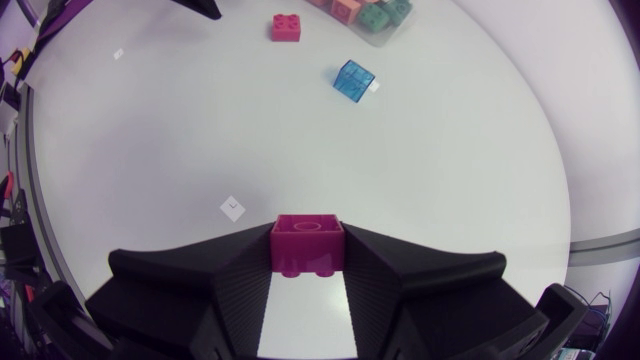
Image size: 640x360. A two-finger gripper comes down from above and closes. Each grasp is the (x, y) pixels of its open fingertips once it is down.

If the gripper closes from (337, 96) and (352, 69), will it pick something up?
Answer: Yes

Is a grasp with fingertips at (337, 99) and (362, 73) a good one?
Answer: Yes

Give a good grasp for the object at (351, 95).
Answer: [[332, 73], [371, 94]]

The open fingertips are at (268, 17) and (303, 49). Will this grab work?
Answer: Yes

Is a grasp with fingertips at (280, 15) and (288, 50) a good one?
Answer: Yes

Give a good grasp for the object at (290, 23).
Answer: [[263, 31], [307, 32]]

